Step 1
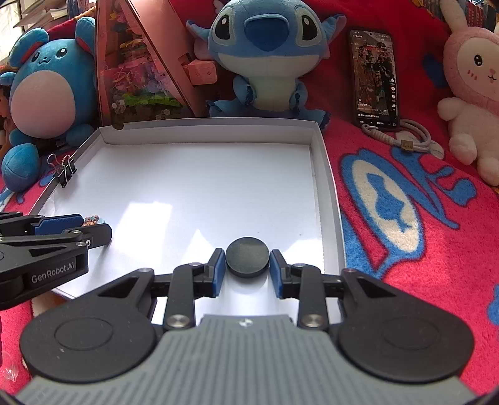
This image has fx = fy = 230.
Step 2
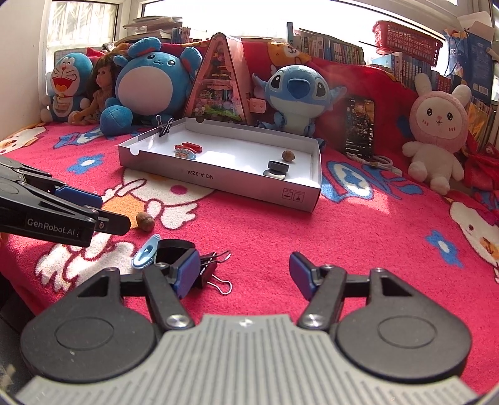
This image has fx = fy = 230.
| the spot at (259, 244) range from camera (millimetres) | 229 |
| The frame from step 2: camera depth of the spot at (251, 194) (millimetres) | 295 |
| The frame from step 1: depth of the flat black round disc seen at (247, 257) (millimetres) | 170 |
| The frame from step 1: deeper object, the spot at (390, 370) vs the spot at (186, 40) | spot at (186, 40) |
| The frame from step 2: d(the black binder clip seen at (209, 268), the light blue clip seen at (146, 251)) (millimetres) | 59 |
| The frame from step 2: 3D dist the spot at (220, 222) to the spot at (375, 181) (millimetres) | 308 |
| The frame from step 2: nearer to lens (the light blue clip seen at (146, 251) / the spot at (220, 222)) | light blue clip seen at (146, 251) |
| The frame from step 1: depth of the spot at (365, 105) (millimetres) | 298 |
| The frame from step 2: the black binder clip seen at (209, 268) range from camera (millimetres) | 180 |
